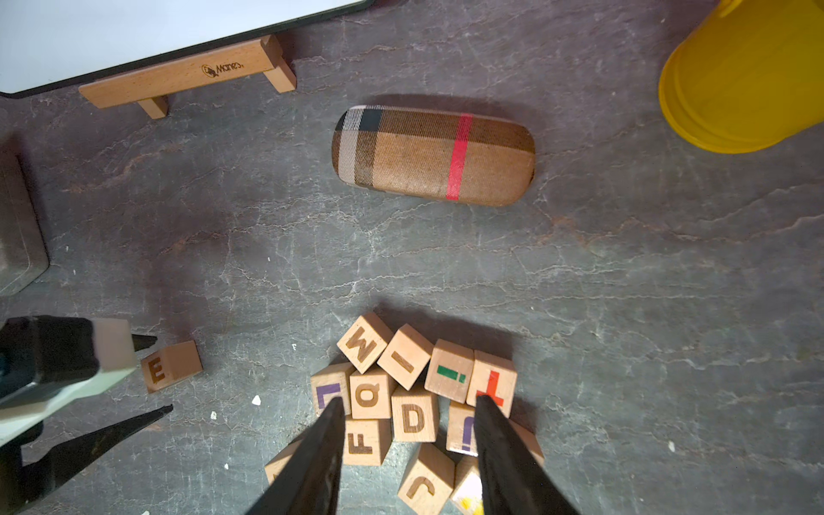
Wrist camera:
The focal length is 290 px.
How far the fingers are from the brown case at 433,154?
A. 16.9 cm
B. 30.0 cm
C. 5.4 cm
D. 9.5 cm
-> A
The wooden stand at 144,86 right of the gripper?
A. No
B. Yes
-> A
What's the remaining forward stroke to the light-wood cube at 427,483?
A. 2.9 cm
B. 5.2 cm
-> B
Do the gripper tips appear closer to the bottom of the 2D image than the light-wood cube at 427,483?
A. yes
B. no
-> B
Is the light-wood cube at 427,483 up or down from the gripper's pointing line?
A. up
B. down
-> B
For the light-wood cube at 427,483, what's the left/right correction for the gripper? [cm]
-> Right by 1.3 cm.
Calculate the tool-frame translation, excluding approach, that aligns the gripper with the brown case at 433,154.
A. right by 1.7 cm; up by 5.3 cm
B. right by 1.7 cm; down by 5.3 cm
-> A
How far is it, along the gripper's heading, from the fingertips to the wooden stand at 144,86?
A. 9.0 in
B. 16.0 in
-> A
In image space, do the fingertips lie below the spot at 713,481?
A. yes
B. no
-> B
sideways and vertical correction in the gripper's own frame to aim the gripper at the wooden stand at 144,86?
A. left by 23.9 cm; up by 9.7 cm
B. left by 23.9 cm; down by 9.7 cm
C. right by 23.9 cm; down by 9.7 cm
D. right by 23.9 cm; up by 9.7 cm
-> A
